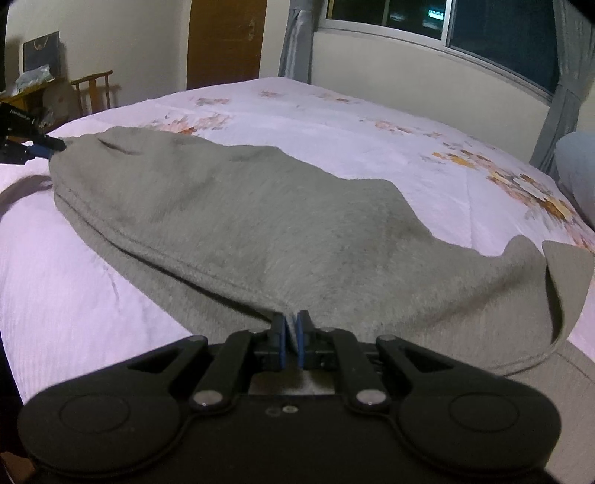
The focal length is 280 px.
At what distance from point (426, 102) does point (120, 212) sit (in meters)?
1.759

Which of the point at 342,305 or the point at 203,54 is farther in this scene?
the point at 203,54

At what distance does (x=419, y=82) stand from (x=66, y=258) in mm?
1833

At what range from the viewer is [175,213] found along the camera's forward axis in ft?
0.668

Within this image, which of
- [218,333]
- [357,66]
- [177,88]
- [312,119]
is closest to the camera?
[218,333]

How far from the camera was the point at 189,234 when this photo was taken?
18.6cm

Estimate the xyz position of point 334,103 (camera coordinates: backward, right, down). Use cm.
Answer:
(-86.2, 13.9, -53.3)

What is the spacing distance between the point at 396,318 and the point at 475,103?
1.765 m

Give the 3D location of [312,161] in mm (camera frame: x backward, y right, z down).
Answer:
(-391, 26, -139)

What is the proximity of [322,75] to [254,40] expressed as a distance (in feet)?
2.075

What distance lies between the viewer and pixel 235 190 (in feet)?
0.755

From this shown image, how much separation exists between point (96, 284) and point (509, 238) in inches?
18.39

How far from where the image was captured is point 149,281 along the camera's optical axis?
0.157 meters

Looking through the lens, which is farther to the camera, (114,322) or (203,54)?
(203,54)

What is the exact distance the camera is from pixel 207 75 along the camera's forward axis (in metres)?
1.928

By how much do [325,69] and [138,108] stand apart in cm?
139.7

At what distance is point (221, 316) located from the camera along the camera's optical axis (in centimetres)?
14.7

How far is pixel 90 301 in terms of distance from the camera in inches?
5.99

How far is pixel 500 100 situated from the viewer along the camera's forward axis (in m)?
1.114

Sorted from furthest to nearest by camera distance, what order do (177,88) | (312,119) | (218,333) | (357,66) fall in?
(177,88) > (357,66) > (312,119) > (218,333)

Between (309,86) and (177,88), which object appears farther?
(177,88)

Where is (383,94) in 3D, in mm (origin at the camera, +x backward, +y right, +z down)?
(-1474, 563, -1019)

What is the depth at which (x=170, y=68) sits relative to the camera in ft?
6.266
